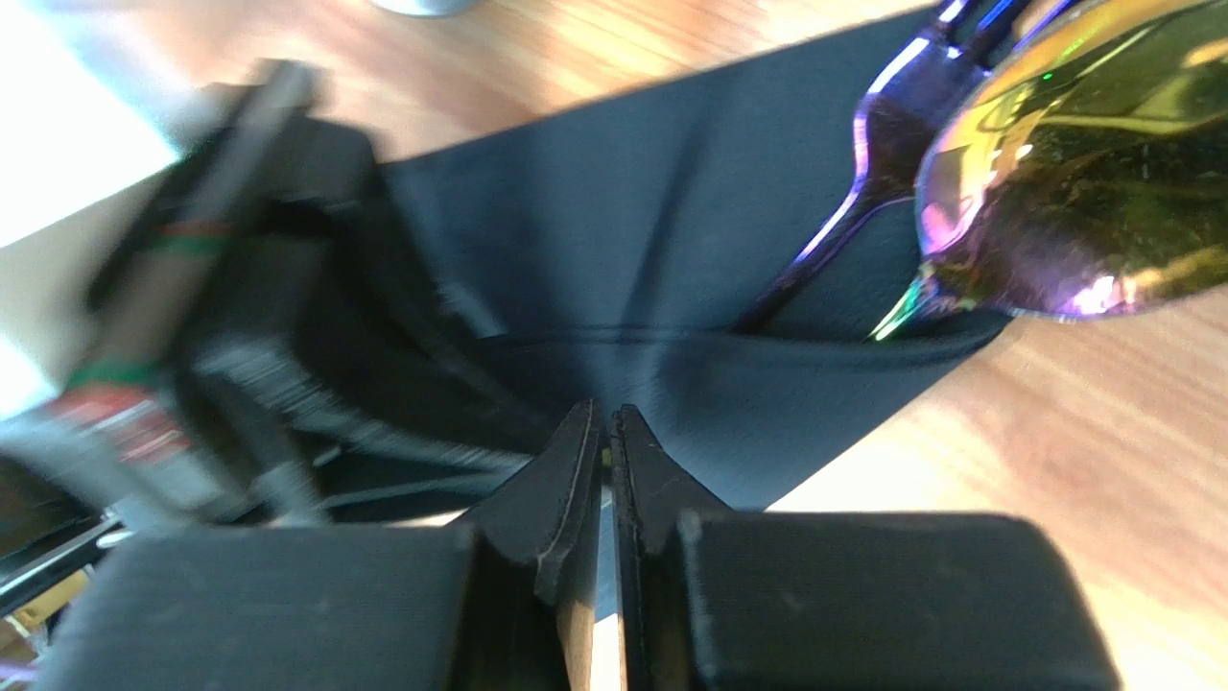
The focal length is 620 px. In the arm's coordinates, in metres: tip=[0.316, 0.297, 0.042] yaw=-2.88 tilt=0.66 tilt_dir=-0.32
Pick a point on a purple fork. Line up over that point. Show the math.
Purple fork: at (877, 161)
Spot straight below the gripper: (641, 378)
Offset right in the picture: about 0.047 m
Offset up in the picture: about 0.062 m
Picture right, in the arm's axes = (cos(yaw), sin(yaw)) = (cos(-2.88), sin(-2.88)) = (-0.966, -0.259)
Picture up, in the arm's axes = (-sin(yaw), cos(yaw)) = (0.259, -0.966)
Move = offset right * picture right + offset up * picture up = 0.047 * (-0.966, -0.259) + 0.062 * (0.259, -0.966) = (-0.029, -0.072) m
Goal = tip + move = (0.316, 0.297) + (-0.029, -0.072) = (0.287, 0.225) m
Distance to move = sqrt((-0.029)^2 + (-0.072)^2) = 0.078 m
Already lined up (within 0.02 m)? 0.078 >= 0.02, so no
